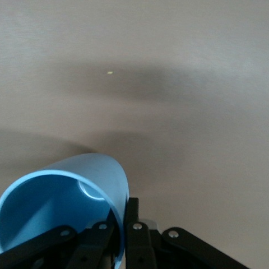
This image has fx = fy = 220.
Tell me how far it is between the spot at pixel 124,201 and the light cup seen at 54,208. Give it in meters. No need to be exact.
~0.07 meters
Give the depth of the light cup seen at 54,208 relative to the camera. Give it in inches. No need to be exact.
~7 inches
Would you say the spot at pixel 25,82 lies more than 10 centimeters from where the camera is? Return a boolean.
true
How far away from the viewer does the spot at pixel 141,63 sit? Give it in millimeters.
~221 millimeters
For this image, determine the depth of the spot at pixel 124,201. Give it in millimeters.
~154 millimeters
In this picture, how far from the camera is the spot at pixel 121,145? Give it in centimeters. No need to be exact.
~24 centimeters
